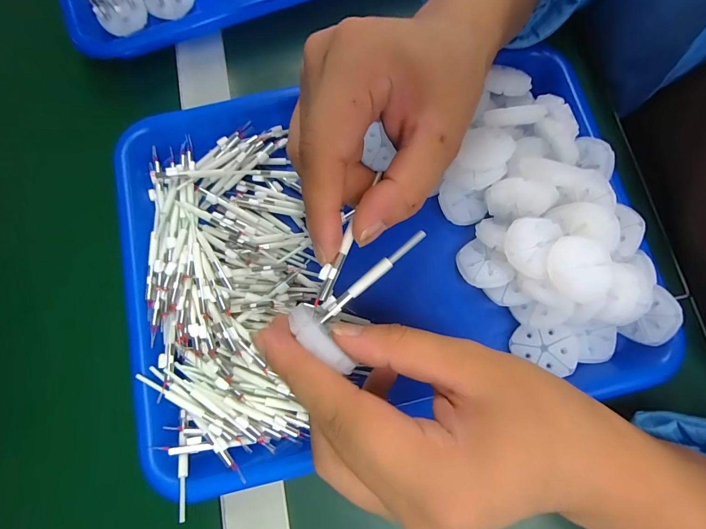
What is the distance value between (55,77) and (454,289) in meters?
0.671

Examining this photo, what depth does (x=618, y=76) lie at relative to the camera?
0.906 feet

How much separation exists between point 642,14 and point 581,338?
0.222 metres

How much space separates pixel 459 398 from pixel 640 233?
0.165 metres

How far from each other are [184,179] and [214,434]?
169 millimetres

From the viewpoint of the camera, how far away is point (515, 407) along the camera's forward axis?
0.135 meters

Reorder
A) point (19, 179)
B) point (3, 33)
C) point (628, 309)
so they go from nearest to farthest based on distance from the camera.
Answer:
point (628, 309), point (3, 33), point (19, 179)

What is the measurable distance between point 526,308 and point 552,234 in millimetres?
49

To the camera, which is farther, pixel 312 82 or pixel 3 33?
pixel 3 33

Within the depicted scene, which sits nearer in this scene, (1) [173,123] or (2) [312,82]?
(2) [312,82]

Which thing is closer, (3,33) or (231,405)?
(231,405)

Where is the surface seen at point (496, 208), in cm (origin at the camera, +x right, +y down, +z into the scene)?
(9.7, -3.8, 24.1)

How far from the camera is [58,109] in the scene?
0.578 metres

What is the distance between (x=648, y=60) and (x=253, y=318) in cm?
32.5

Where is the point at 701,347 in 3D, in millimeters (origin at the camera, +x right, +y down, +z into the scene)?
(252, 60, 258)

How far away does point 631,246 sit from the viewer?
21.9 cm

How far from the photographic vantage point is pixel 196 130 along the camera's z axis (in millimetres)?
261

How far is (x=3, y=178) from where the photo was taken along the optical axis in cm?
59.3

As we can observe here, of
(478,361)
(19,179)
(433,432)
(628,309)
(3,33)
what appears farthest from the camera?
(19,179)

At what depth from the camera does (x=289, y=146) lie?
0.204m

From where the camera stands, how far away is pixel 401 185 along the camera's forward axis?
6.14 inches

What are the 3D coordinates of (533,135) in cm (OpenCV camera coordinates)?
(12.4, -8.9, 24.6)

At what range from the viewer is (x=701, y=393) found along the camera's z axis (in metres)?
0.250
